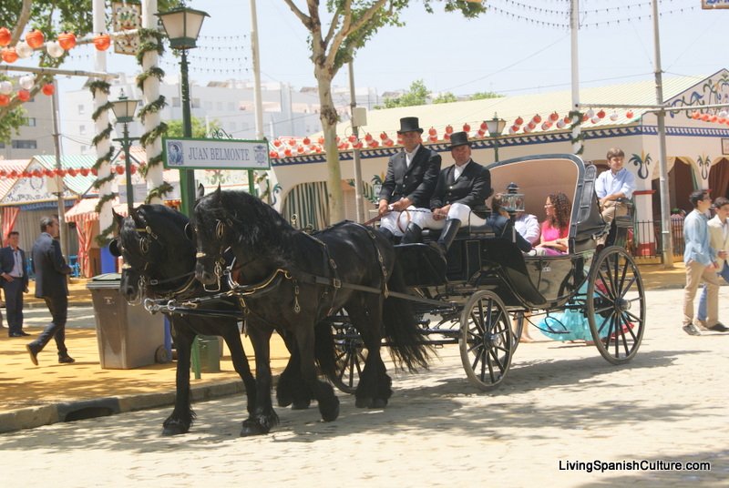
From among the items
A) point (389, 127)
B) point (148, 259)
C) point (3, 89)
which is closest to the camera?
point (148, 259)

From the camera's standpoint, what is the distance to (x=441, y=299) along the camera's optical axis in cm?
1045

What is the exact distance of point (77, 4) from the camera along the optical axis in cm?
2420

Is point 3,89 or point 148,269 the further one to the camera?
point 3,89

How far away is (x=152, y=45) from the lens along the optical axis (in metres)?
15.6

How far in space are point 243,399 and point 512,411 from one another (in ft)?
11.0

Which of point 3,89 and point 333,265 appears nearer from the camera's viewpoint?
point 333,265

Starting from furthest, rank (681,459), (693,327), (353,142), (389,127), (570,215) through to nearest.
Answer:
1. (389,127)
2. (353,142)
3. (693,327)
4. (570,215)
5. (681,459)

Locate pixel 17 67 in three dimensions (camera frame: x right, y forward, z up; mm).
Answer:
(-5037, 15531, 2562)

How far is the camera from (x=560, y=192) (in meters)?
12.1

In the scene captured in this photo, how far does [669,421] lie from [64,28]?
21048 millimetres

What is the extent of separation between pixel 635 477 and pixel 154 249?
4320mm

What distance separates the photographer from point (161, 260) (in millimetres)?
8750

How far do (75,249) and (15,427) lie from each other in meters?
37.8

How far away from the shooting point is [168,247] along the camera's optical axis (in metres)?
8.73

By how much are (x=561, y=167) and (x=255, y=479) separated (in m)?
6.46

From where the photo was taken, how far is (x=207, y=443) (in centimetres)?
811

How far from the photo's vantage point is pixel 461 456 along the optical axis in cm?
698

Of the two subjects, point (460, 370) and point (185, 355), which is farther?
point (460, 370)

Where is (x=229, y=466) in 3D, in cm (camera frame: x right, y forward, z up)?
(-90, 710, -148)

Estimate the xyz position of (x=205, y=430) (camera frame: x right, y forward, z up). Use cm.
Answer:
(-132, 886, -154)

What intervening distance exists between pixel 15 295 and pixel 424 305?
1151cm

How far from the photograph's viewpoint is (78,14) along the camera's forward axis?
81.5 feet
